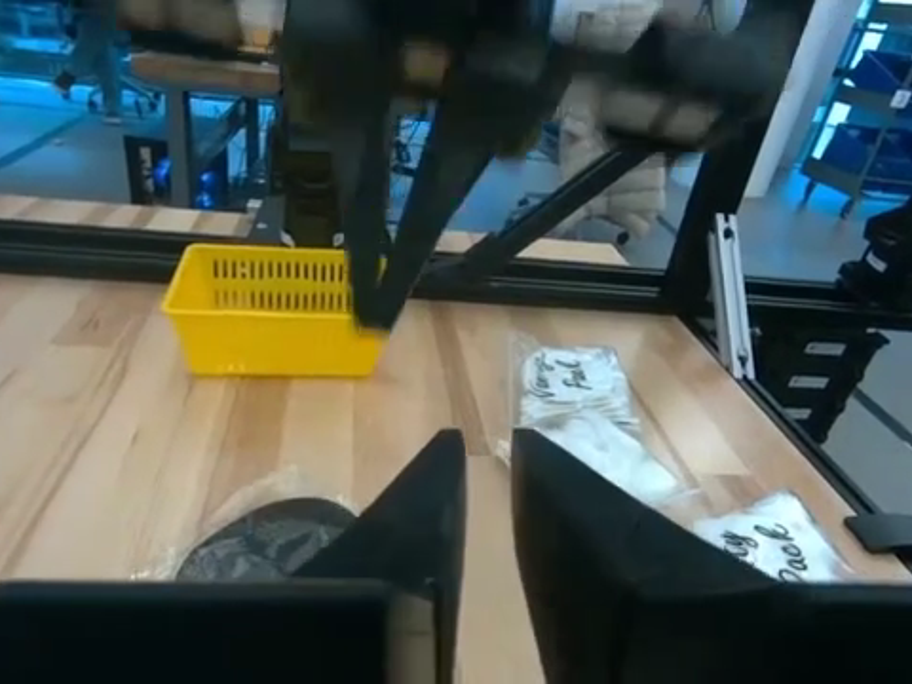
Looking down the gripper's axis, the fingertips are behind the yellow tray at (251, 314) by 28.7 cm.
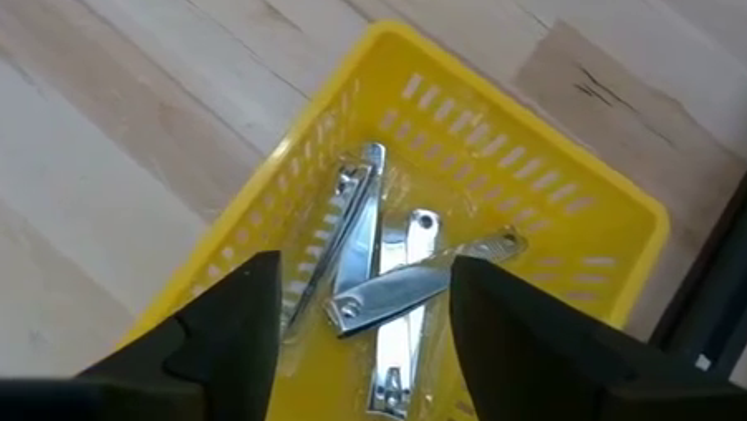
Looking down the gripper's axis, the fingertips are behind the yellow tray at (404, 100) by 9.3 cm.
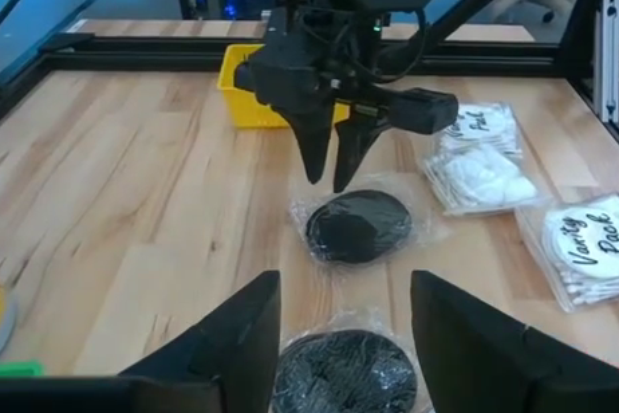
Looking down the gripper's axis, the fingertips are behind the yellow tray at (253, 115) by 39.9 cm.
